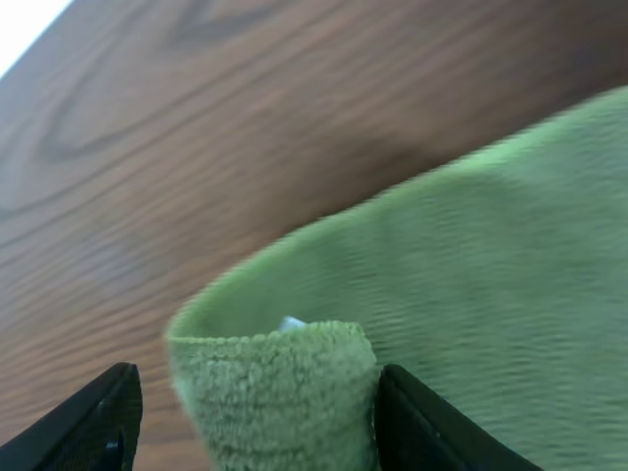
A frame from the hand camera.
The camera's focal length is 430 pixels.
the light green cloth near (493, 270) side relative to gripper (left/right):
right
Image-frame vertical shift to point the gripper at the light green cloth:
up
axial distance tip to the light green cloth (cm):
2.1
